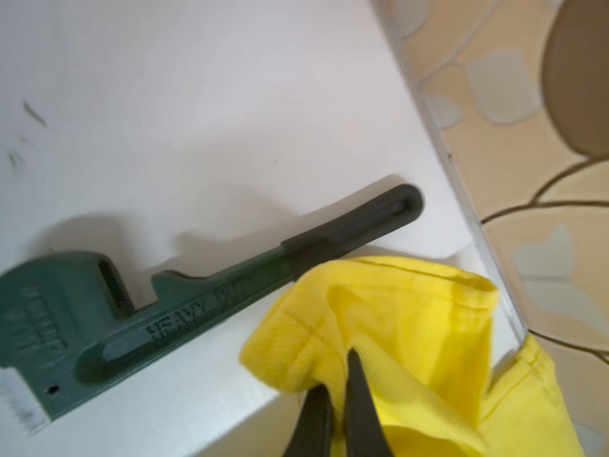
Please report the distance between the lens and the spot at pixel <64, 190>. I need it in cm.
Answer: approx. 14.4 centimeters
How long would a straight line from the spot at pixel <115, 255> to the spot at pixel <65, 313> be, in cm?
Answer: approx. 3.2 centimeters
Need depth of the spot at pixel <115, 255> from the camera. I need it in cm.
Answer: approx. 14.5 centimeters
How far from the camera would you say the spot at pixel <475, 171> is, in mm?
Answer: approx. 246 millimeters
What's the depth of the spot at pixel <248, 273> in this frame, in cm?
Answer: approx. 14.4 centimeters
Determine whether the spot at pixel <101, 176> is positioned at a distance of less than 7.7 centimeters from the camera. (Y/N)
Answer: N
